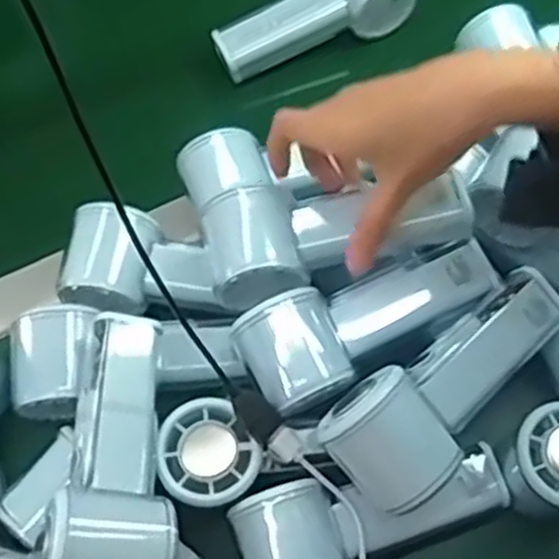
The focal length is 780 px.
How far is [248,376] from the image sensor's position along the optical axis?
44.9cm

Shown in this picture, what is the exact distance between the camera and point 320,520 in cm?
42.0

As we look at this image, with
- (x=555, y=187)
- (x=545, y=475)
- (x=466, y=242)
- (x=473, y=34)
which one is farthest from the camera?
(x=473, y=34)

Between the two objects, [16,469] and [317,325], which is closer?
[317,325]

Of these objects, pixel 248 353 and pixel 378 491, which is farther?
pixel 248 353

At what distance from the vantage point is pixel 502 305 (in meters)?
0.432

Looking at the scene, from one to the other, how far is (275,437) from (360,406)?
5.6cm

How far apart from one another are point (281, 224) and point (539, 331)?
0.157 metres

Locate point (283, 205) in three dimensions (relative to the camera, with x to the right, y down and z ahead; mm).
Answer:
(3, -43, 456)

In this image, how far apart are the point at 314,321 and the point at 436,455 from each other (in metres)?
0.100

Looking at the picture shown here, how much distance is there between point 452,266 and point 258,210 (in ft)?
0.389

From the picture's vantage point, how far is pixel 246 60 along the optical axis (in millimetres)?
589

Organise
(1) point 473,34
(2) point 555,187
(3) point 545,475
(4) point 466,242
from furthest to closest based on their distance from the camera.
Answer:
1. (1) point 473,34
2. (4) point 466,242
3. (3) point 545,475
4. (2) point 555,187

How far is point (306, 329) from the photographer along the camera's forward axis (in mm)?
438

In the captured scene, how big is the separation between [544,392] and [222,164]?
0.250 metres

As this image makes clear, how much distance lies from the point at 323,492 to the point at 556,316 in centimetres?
16.2

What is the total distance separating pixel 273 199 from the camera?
45.2cm

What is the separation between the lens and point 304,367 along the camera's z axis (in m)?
0.430

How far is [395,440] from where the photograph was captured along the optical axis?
39.4cm

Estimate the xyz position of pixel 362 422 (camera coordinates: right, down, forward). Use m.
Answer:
(0.042, 0.072, 0.393)

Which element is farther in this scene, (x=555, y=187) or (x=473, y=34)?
(x=473, y=34)

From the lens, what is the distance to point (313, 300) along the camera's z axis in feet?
1.463

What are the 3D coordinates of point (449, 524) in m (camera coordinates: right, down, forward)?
(0.095, 0.137, 0.431)
